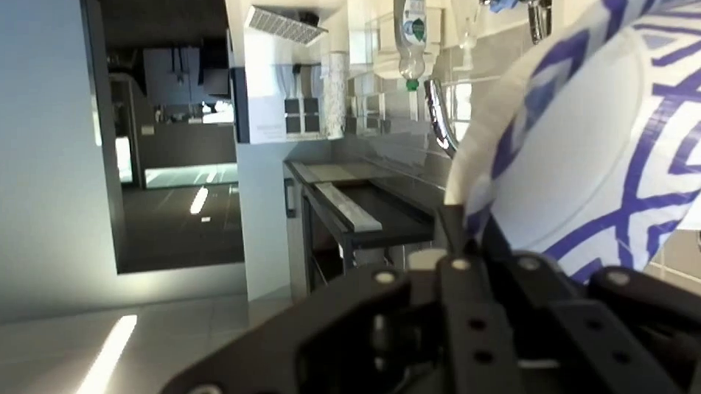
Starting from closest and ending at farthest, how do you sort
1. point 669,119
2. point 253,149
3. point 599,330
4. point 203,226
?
point 599,330 → point 669,119 → point 253,149 → point 203,226

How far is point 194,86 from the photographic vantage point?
648.0 centimetres

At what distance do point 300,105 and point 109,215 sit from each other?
88.53 inches

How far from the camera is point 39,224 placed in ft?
14.776

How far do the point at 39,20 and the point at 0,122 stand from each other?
0.862 metres

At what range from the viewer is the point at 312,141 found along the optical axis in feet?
11.692

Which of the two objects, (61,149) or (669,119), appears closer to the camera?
(669,119)

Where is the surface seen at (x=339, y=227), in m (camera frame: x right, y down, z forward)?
(-0.035, 0.096, 1.735)

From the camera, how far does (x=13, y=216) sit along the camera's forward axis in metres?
4.467

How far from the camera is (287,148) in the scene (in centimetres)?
355.2

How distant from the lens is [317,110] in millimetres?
3306

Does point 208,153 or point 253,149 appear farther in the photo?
point 208,153

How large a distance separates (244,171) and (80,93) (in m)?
1.818

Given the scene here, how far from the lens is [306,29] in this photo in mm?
1475

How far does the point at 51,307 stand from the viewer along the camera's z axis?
463.3 centimetres

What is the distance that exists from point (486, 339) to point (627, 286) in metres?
0.043

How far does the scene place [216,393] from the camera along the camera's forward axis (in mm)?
87

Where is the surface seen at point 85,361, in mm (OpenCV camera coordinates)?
(-1852, 1156, 3865)

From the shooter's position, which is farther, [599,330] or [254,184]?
[254,184]

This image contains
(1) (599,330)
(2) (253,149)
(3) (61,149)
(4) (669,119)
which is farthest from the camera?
(3) (61,149)

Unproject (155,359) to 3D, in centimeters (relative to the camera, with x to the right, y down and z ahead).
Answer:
(-135.0, 112.1, 380.6)

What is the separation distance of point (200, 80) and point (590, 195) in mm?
6715

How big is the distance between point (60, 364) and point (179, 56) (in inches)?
149.67
